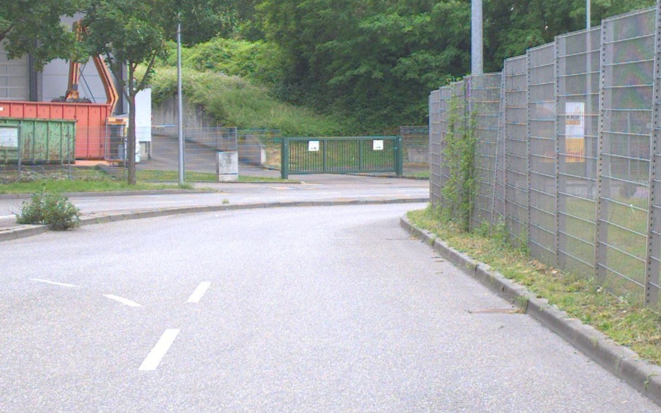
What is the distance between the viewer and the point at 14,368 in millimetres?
12887

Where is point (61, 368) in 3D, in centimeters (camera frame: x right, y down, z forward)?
(-183, 109, 1307)

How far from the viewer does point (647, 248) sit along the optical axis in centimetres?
1618

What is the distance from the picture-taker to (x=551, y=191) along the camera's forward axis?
22.4 meters

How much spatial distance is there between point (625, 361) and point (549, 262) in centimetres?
885

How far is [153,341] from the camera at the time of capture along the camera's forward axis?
1489cm

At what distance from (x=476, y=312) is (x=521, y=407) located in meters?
6.52

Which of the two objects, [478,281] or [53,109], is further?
[53,109]

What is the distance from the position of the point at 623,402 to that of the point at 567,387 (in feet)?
2.67

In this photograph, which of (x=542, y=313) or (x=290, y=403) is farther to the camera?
(x=542, y=313)

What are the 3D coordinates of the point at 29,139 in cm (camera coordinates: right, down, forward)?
(-1090, -241, 6959)

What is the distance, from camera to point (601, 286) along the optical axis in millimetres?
18063

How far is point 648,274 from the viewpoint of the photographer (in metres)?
16.1

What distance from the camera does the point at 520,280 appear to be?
20.0 meters

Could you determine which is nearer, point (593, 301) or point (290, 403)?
point (290, 403)

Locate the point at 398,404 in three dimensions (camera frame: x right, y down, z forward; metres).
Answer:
(0.40, 1.16, 11.42)

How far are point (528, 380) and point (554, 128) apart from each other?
9.69 meters

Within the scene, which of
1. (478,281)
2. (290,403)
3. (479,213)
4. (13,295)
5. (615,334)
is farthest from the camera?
(479,213)

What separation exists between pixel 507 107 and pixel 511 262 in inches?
264

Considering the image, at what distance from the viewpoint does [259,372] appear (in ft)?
42.5

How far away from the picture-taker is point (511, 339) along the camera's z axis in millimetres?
15391

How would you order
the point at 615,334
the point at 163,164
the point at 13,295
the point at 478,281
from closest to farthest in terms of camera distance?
the point at 615,334
the point at 13,295
the point at 478,281
the point at 163,164

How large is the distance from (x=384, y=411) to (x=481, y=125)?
20202mm
